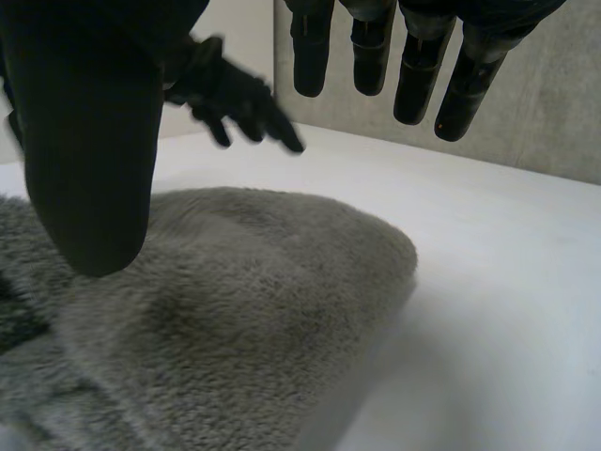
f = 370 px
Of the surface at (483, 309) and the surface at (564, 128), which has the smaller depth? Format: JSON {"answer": "surface at (483, 309)"}
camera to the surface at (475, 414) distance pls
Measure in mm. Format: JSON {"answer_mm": 188}
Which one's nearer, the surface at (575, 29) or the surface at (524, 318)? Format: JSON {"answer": "surface at (524, 318)"}
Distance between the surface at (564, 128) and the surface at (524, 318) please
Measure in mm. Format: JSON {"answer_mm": 423}
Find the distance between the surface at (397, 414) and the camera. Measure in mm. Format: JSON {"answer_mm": 187}
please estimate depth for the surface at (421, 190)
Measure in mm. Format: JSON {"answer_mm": 488}
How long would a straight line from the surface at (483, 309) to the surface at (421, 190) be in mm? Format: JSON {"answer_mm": 248}
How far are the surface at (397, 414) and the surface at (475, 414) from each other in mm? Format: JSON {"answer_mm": 40}
